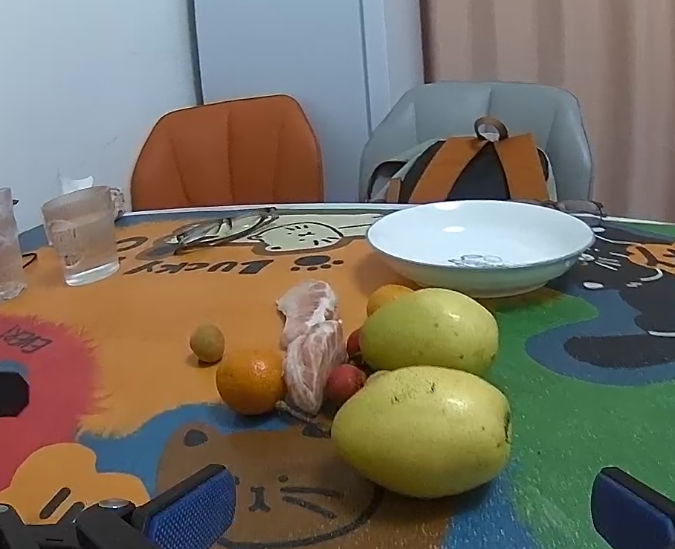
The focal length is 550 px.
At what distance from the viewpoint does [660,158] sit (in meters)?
1.470

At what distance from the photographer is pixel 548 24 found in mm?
1485

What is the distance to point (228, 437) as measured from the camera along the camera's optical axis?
0.989 ft

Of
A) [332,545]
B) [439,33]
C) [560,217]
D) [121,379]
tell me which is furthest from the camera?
[439,33]

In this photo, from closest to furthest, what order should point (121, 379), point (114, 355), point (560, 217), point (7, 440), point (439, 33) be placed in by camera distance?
point (7, 440), point (121, 379), point (114, 355), point (560, 217), point (439, 33)

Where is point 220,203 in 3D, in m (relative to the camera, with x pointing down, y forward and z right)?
(-0.179, 1.361, -0.293)

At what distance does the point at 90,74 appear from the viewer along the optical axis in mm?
1125

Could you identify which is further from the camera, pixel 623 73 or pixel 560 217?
pixel 623 73

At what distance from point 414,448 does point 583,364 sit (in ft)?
0.565

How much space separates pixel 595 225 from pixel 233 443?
501 millimetres

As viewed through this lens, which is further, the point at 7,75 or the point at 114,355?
the point at 7,75

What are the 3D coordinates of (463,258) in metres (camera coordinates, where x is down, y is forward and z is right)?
(-0.016, 0.509, 0.117)

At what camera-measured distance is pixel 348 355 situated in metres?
0.350

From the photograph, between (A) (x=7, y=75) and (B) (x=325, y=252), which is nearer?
(B) (x=325, y=252)

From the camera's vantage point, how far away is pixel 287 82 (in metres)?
1.368

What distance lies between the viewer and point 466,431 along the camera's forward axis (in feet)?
0.696

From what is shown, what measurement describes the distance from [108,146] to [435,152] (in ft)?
2.459

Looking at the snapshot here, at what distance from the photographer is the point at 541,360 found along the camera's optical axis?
0.341m

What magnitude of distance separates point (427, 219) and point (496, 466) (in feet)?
1.214

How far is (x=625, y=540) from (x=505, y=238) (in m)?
0.462

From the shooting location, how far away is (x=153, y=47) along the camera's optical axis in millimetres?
1308

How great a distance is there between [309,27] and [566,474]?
1.293 m

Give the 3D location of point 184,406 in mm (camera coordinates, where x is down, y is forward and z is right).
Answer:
(81, 338, -99)
